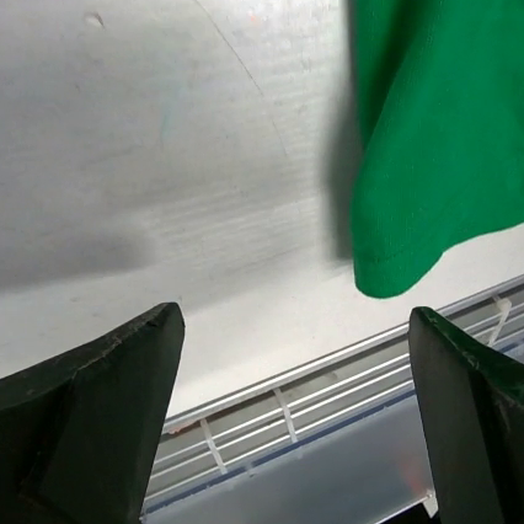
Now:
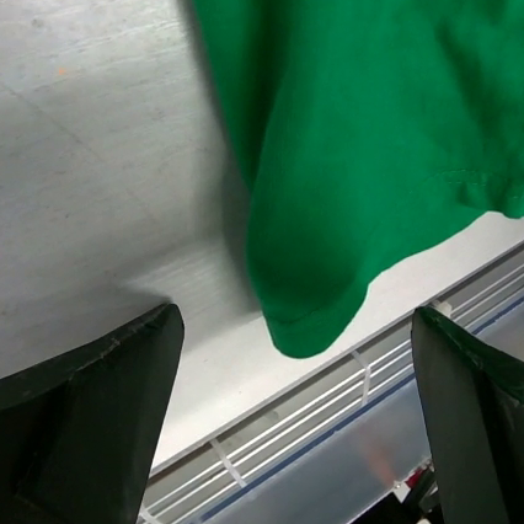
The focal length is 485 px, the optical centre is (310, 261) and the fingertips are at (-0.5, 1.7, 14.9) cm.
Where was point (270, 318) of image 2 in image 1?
[360, 257]
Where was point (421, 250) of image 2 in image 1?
[494, 230]
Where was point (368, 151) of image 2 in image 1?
[464, 120]
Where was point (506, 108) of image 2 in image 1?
out of view
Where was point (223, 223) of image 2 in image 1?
[337, 167]
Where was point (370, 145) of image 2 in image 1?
[466, 115]
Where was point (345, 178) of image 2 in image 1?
[442, 140]
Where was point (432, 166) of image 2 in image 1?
[515, 146]
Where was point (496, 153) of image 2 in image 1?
out of view
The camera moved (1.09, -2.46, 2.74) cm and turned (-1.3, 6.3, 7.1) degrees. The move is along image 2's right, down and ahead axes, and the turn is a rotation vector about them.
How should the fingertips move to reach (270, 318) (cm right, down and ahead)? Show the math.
Same point in image 1: (360, 257)
Lens distortion: small
Corrected for the turn = (360, 257) rotated by (1.3, -6.3, -7.1) degrees = (305, 243)
Parallax in y = 243 - 318 = -75 px
Pixels from centre = 243 - 261 = -18 px
Depth = (focal length * move down - pixels from centre * move ahead) / parallax = (485 * (-2.46) - (-18) * 2.74) / (-75) = (-1193.1 - (-49.32)) / (-75) = -1143.78 / (-75) = 15.3 cm
Right of the camera = (x - centre x) * depth / focal length = (270 - 310) * 15.3 / 485 = -1.3 cm
Down from the camera = (y - centre y) * depth / focal length = (318 - 261) * 15.3 / 485 = 1.8 cm
Offset = (right, down, depth) - fingertips = (-1.3, 1.8, 15.3) - (-0.5, 1.7, 14.9) = (-0.8, 0.1, 0.4) cm
Between the fingers? yes
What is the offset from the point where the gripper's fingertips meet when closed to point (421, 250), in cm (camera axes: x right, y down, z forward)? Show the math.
Same point in image 1: (494, 230)
Lens distortion: small
Corrected for the turn = (494, 230) rotated by (1.3, -6.3, -7.1) degrees = (430, 202)
Parallax in y = 202 - 250 = -48 px
Pixels from centre = 202 - 261 = -59 px
Depth = (focal length * move down - pixels from centre * move ahead) / parallax = (485 * (-2.46) - (-59) * 2.74) / (-48) = (-1193.1 - (-161.66)) / (-48) = -1031.44 / (-48) = 21.5 cm
Right of the camera = (x - centre x) * depth / focal length = (421 - 310) * 21.5 / 485 = 4.9 cm
Down from the camera = (y - centre y) * depth / focal length = (250 - 261) * 21.5 / 485 = -0.5 cm
Offset = (right, down, depth) - fingertips = (4.9, -0.5, 21.5) - (-0.5, 1.7, 14.9) = (5.4, -2.2, 6.6) cm
Between the fingers? no
